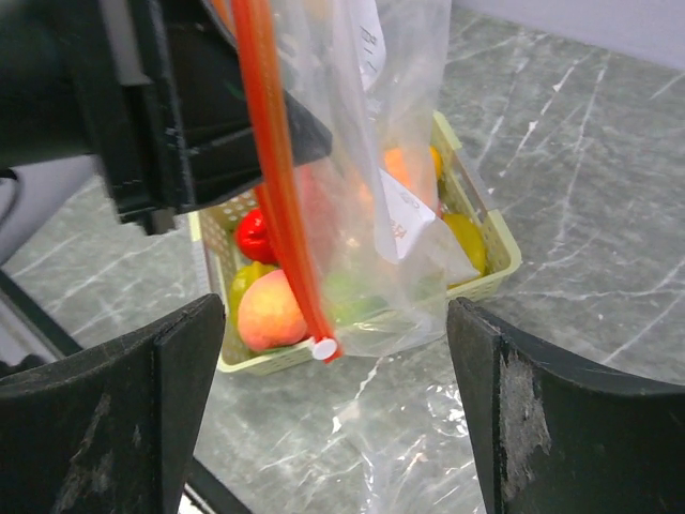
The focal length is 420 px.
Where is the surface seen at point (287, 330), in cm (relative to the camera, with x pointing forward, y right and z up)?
(35.6, -5.3, -6.5)

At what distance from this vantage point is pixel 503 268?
15.51 inches

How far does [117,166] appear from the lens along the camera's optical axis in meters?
0.12

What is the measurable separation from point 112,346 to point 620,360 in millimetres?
443

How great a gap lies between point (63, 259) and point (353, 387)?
428 millimetres

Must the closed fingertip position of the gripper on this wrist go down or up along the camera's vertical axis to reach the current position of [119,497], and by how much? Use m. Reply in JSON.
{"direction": "down", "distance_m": 0.032}

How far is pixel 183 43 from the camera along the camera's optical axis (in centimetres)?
13.5

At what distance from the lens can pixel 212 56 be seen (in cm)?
14.4

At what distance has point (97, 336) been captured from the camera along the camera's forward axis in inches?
19.70

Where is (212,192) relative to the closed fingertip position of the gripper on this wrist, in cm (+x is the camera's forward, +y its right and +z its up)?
(1.3, -5.0, 4.1)

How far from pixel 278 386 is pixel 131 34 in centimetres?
38.5

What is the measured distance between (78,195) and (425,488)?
1.940ft

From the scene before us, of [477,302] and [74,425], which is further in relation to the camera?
[477,302]

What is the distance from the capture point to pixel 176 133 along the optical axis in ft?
0.44

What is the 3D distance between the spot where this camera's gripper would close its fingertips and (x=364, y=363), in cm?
30.4

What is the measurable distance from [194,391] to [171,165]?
7.3 centimetres

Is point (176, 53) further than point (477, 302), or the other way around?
point (477, 302)

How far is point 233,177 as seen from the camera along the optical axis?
170 mm

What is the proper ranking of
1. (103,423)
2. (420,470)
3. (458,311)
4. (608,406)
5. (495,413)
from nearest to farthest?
(608,406)
(103,423)
(495,413)
(458,311)
(420,470)

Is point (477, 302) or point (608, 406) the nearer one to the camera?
point (608, 406)

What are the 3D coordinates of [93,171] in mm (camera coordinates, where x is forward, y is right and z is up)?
(640, -394, 126)

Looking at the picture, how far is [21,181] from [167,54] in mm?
606

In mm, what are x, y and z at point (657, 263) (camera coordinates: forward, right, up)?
(433, 320, -10)

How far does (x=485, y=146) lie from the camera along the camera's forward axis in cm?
52.7

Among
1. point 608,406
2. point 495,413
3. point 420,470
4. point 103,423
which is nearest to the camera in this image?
point 608,406

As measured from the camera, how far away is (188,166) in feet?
0.48

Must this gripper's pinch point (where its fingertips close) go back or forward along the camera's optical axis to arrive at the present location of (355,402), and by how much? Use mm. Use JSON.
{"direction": "forward", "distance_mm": 273}
